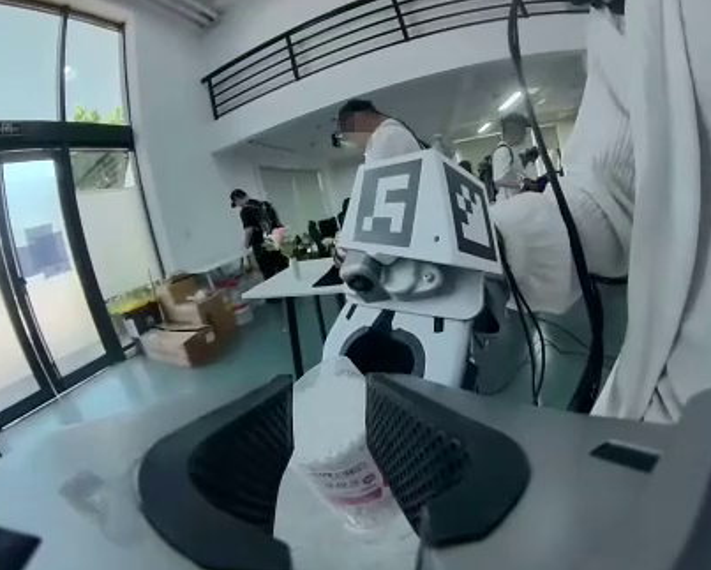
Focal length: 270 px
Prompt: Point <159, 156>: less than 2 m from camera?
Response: no

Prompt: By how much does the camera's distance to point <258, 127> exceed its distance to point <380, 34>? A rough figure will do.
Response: 0.7 m

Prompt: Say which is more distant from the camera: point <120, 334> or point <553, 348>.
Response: point <120, 334>

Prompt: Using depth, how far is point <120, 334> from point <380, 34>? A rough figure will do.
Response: 4.8 m

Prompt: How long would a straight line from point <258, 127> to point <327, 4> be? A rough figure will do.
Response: 2.0 m

